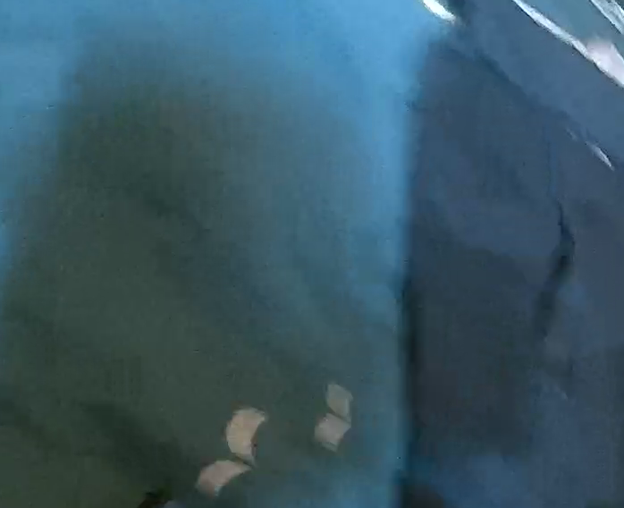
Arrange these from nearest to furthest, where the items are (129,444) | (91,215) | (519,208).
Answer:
(129,444), (91,215), (519,208)

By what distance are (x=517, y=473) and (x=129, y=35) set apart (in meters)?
0.199

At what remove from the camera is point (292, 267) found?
160 mm

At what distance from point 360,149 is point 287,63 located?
0.155ft

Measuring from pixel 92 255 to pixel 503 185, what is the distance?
189 mm

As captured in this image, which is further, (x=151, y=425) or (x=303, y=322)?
(x=303, y=322)

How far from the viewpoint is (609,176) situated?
0.336 metres

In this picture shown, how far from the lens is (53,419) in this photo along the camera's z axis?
10.5cm

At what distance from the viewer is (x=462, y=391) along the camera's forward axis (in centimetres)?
16.6

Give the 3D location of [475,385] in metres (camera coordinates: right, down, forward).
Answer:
(0.053, 0.042, 0.170)

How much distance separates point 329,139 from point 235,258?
0.225ft

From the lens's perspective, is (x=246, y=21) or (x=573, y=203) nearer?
(x=246, y=21)

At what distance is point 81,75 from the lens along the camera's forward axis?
0.158m

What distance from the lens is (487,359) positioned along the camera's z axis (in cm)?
18.0

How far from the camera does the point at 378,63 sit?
247 millimetres

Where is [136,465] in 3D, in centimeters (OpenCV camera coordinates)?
(-4.0, 4.4, 10.9)

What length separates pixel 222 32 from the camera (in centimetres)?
20.3
